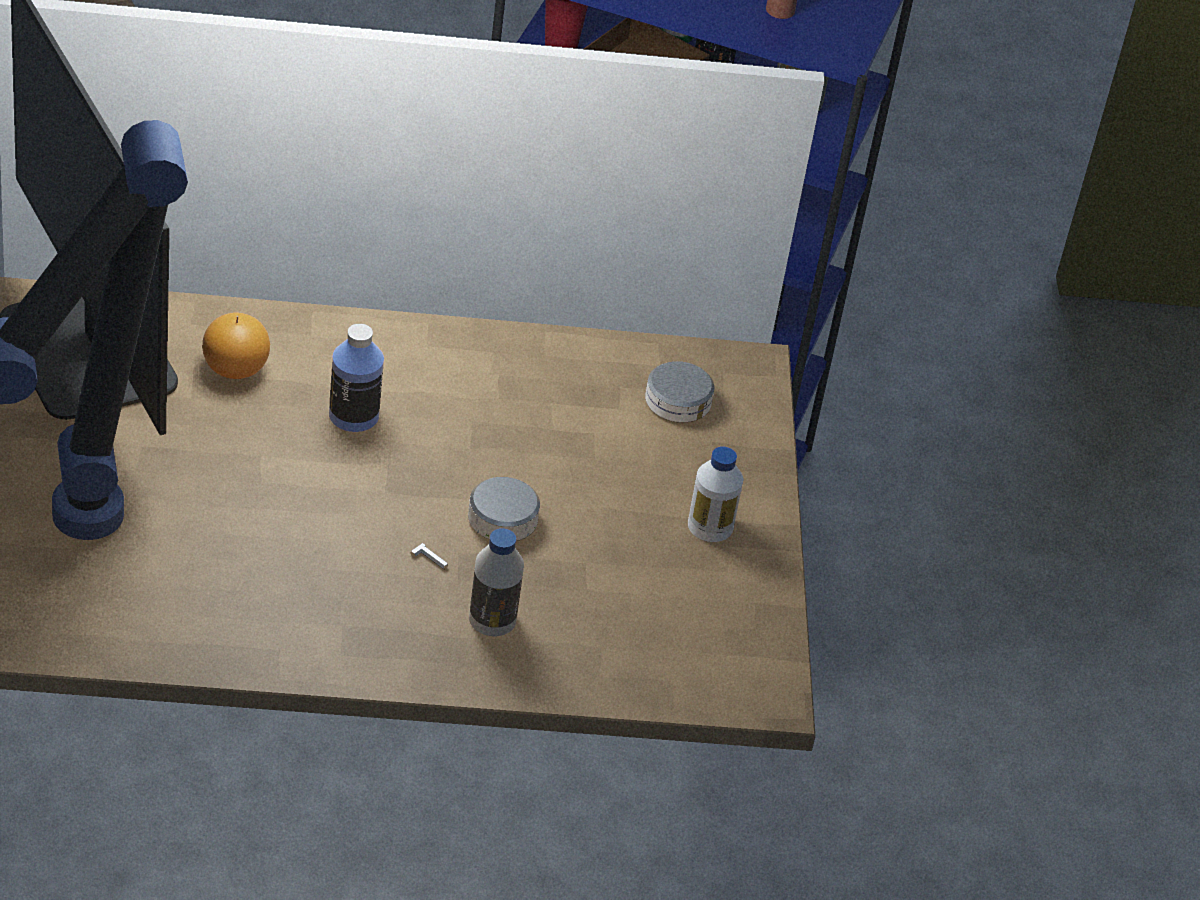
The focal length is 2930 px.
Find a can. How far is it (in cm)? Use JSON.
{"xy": [679, 391], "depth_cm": 370.0}
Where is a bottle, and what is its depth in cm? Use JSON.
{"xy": [496, 585], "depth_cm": 334.9}
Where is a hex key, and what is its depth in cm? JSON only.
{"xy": [429, 555], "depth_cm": 348.2}
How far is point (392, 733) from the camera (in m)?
4.527
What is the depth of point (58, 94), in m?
3.493
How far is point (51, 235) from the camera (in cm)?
368.2
